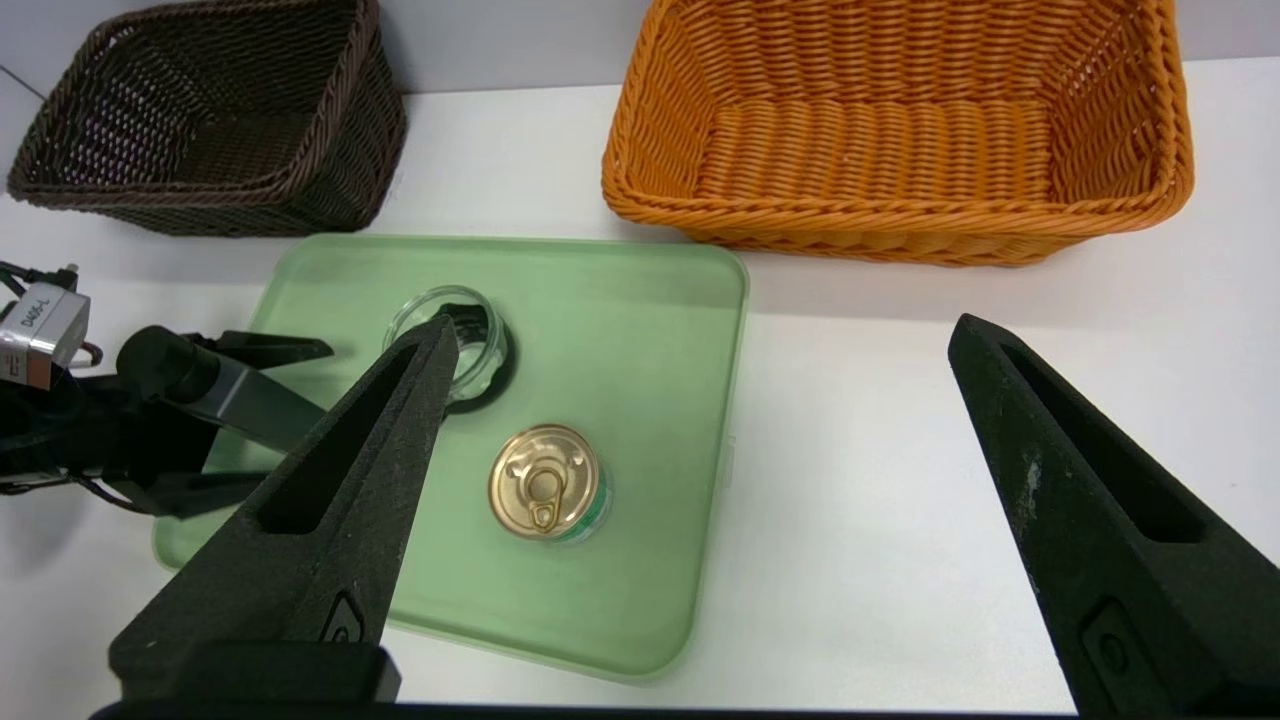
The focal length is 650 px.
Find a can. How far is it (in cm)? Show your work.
Position in the image: (548, 483)
Edges: (489, 484), (609, 484)
Apparent size = 609 - 489 = 120 px
Actual size ≈ 6.8 cm
Depth = focal length * actual size / apparent size = 650 * 6.8 / 120 = 36.8 cm
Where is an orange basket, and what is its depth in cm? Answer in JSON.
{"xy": [922, 131], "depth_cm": 44.0}
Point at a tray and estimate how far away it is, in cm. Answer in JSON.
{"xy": [620, 311], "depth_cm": 44.1}
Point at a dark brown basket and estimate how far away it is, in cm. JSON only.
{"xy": [220, 123], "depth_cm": 62.5}
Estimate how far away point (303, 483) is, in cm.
8.1
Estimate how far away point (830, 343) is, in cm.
40.0
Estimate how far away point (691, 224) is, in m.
0.361
